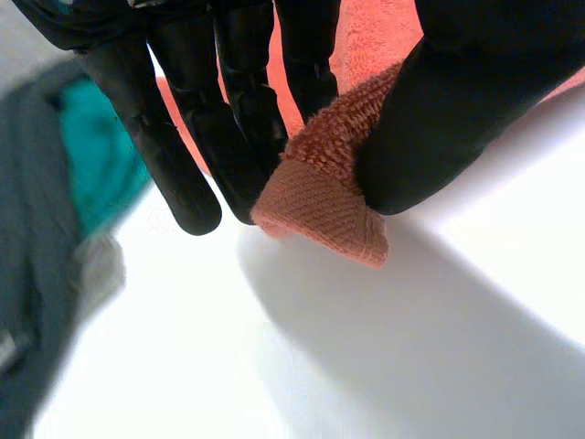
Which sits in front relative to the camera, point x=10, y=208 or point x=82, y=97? point x=10, y=208
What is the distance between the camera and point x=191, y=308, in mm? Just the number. 255
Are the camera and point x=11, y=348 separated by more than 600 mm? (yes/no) no
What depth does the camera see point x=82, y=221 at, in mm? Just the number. 302
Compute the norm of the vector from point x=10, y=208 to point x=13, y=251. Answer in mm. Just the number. 36
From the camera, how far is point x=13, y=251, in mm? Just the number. 286
